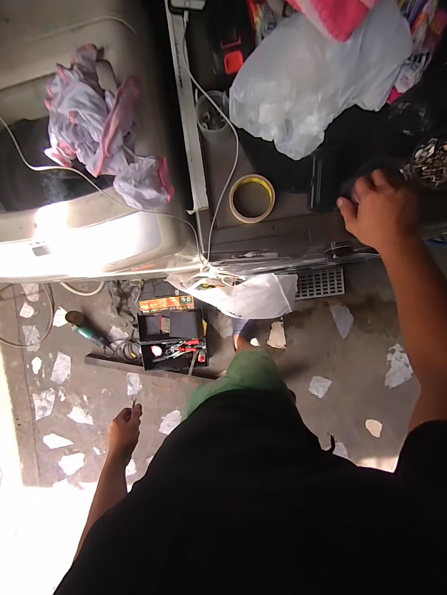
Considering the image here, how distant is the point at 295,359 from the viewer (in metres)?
1.41

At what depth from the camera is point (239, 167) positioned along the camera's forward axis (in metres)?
0.48

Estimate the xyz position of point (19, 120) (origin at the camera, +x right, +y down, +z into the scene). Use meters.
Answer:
(-0.476, -0.413, 0.567)

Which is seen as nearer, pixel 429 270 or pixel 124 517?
pixel 124 517

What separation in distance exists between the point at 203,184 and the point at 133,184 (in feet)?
0.44

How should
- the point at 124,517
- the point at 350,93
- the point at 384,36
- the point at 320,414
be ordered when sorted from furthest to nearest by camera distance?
the point at 320,414
the point at 350,93
the point at 384,36
the point at 124,517

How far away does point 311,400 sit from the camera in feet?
4.68

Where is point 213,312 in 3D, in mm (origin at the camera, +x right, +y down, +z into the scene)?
(-58, 86, 1413)

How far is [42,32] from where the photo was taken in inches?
18.71

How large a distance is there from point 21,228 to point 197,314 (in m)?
0.91

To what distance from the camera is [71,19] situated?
45.3cm

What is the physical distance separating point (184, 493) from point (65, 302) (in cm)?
148.6

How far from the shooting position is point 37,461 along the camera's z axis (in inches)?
66.27

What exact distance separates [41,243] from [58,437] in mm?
1636

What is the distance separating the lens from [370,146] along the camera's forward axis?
43.7 centimetres

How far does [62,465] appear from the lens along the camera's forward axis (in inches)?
63.90

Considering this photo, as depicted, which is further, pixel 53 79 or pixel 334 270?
pixel 334 270

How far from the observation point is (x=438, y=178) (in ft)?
1.39

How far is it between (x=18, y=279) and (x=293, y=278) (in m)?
0.87

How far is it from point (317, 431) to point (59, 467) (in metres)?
1.68

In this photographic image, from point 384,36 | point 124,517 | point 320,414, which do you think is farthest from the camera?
point 320,414

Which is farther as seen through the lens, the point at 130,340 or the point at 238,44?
the point at 130,340

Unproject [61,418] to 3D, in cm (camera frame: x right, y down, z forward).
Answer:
(-104.9, 78.5, 158.0)
